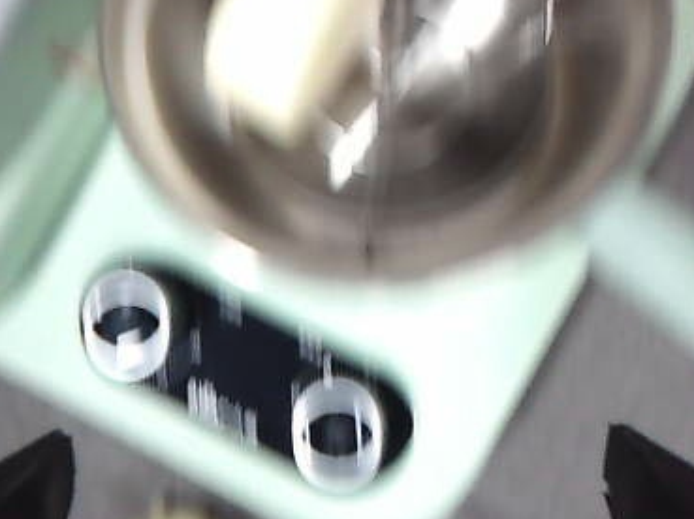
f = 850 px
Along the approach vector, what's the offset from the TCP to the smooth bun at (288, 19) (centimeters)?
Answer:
14.5 cm
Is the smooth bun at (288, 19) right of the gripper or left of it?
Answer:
left
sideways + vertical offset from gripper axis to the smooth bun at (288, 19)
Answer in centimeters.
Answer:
1.5 cm to the left, then 4.7 cm up
